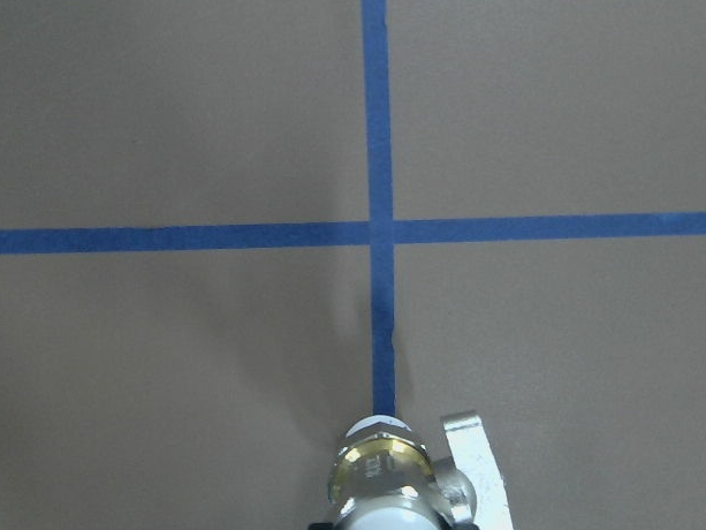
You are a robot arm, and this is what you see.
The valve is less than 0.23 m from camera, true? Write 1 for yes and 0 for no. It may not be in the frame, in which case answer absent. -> 1
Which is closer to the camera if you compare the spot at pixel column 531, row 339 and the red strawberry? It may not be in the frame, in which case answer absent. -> absent
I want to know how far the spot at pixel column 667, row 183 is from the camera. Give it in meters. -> Depth: 0.229 m.
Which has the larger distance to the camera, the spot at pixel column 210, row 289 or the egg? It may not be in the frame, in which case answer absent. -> absent
